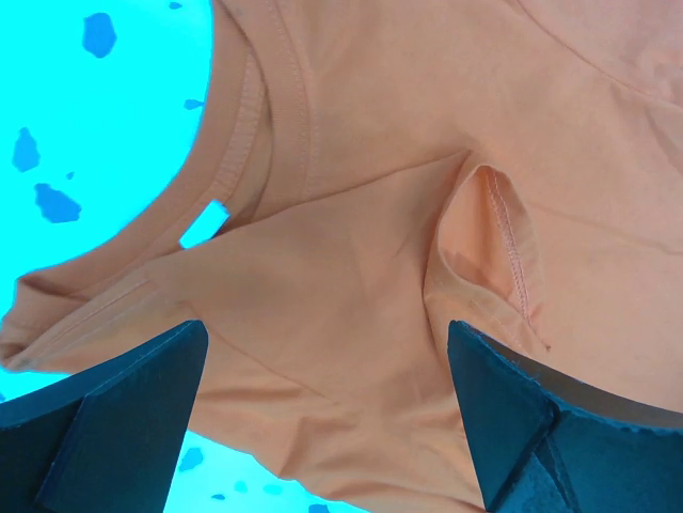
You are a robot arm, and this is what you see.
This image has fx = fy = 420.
* **larger camera distance point x=151, y=293 or point x=582, y=167:** point x=582, y=167
* **point x=148, y=153 camera distance (centimeters):** 20.0
* **nearer the camera, point x=25, y=282 or point x=146, y=372:** point x=146, y=372
